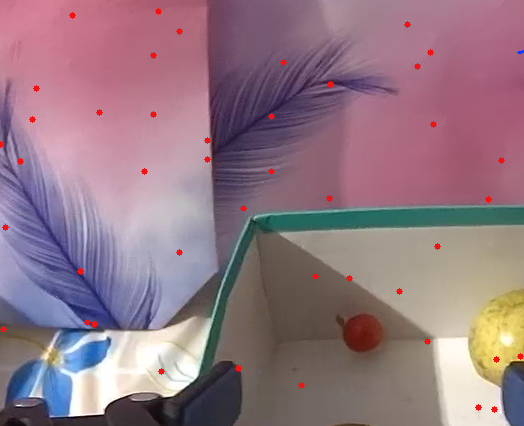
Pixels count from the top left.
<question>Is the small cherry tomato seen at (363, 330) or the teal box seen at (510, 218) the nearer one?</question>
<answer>The teal box.</answer>
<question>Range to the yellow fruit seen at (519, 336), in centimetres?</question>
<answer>Roughly 27.0 cm.</answer>
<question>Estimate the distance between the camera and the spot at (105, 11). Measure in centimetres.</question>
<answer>Roughly 30.9 cm.</answer>
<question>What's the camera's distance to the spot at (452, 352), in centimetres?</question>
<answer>Roughly 33.2 cm.</answer>
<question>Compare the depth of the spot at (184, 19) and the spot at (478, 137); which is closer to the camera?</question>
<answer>The spot at (184, 19).</answer>
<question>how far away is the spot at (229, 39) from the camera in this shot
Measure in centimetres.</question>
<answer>Roughly 33.9 cm.</answer>
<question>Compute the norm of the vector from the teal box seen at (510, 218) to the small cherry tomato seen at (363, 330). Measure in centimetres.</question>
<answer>Roughly 12.1 cm.</answer>
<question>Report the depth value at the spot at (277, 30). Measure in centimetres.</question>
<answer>Roughly 33.8 cm.</answer>
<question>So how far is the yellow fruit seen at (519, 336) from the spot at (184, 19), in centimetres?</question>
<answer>Roughly 27.7 cm.</answer>
